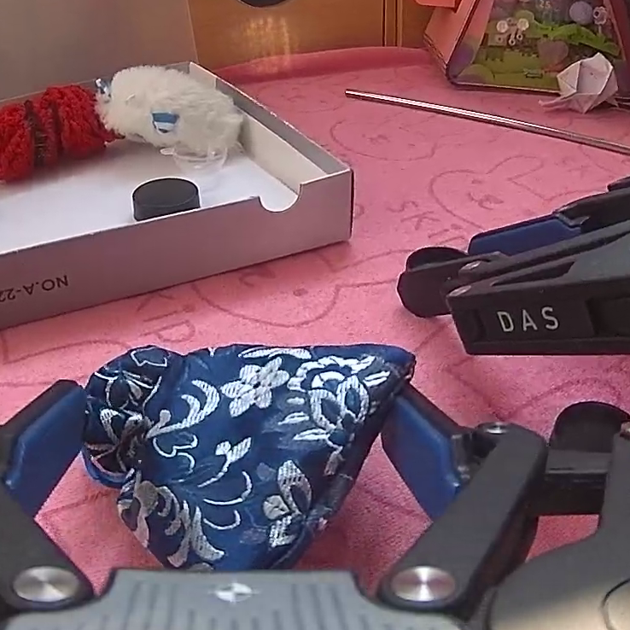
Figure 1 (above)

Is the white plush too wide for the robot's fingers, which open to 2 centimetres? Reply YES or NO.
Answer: YES
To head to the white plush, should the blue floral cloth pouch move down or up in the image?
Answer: Up
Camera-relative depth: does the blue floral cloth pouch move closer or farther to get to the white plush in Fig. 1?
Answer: Farther
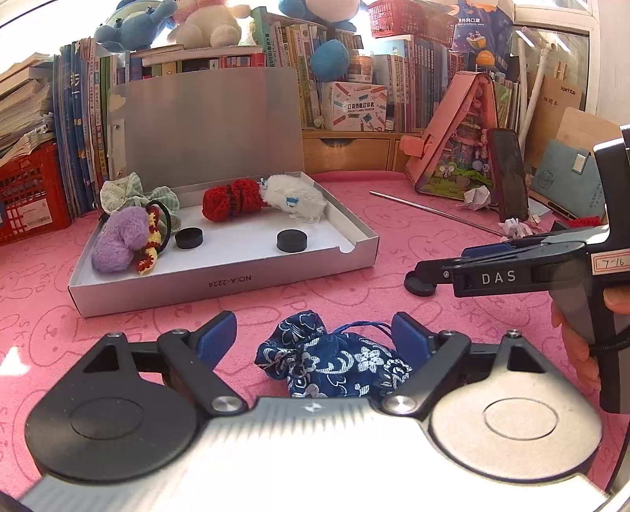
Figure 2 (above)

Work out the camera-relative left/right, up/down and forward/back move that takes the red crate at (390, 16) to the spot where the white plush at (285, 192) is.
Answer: 20.0 centimetres left, 43.6 centimetres down and 12.4 centimetres back
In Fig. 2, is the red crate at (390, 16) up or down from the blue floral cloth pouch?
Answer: Up
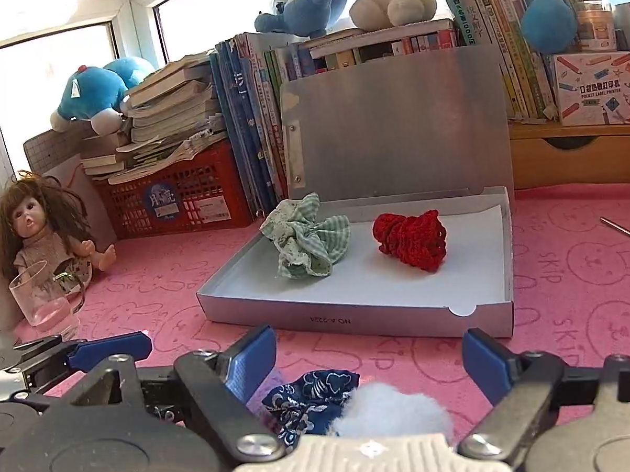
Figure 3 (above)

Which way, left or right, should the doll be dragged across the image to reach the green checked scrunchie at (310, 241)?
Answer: Right
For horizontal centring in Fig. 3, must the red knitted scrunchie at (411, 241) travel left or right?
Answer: Left
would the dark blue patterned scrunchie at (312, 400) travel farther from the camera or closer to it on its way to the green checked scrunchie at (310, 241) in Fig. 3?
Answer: Farther
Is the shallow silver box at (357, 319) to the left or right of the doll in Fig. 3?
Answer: Right
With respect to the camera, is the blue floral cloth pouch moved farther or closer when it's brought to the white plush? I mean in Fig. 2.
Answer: Farther
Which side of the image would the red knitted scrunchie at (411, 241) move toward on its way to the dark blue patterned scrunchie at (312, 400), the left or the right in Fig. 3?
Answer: Left
